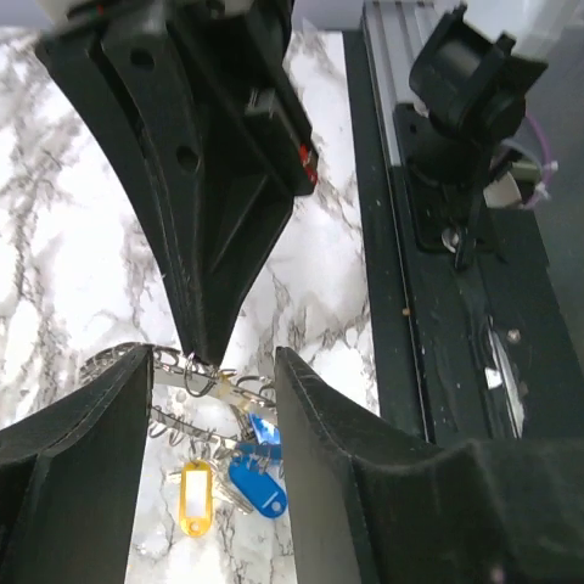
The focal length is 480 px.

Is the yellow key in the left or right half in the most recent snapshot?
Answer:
left
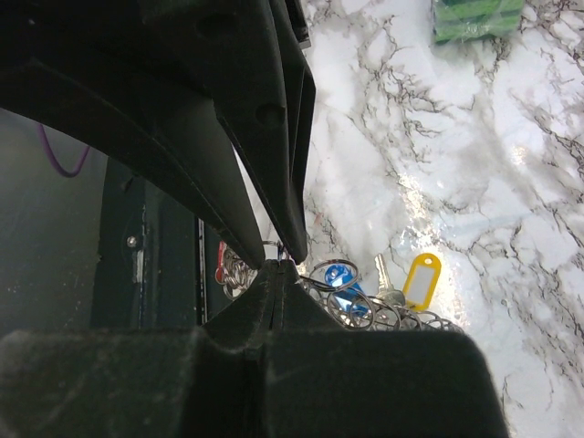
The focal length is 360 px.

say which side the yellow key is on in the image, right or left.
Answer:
right
